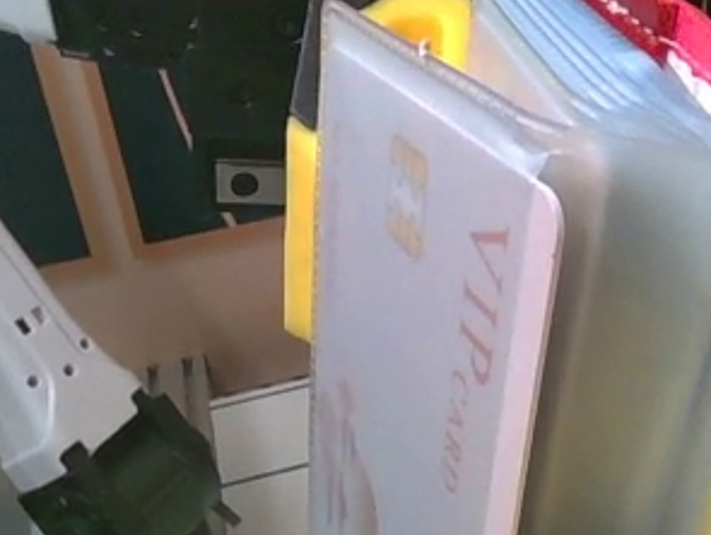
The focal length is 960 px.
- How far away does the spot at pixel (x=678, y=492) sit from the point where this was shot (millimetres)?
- about 79 mm
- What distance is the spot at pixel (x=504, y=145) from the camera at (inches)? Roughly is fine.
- about 3 in
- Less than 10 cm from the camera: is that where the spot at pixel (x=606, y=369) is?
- yep
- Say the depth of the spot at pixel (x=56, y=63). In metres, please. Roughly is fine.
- about 0.70 m
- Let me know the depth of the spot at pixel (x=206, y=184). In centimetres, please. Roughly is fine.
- about 20 cm
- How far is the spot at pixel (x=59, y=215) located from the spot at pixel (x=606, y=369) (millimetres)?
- about 721 mm
